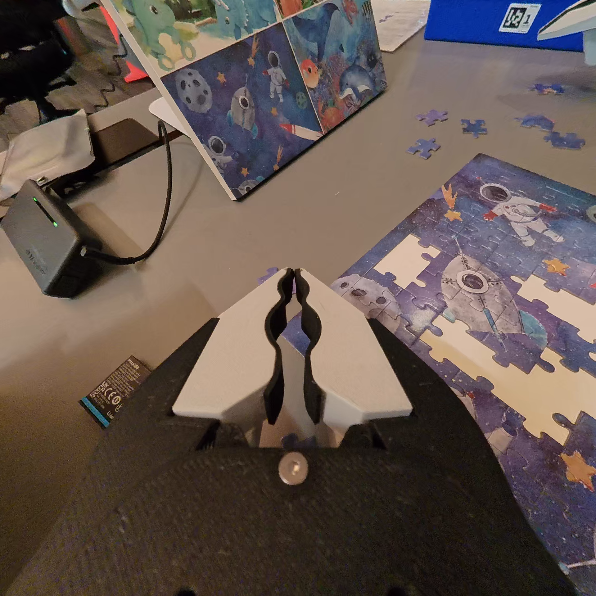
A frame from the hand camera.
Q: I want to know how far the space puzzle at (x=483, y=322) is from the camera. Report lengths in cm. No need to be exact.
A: 18 centimetres.
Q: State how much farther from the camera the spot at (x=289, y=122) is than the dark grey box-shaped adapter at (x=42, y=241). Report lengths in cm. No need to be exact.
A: 7 centimetres.
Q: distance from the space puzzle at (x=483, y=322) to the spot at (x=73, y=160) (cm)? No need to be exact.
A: 45 centimetres.
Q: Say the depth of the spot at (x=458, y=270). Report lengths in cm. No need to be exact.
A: 20 centimetres.
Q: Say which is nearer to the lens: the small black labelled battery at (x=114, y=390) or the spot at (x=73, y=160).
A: The small black labelled battery at (x=114, y=390).
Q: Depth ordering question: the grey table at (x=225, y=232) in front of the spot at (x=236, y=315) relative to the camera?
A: Nope.
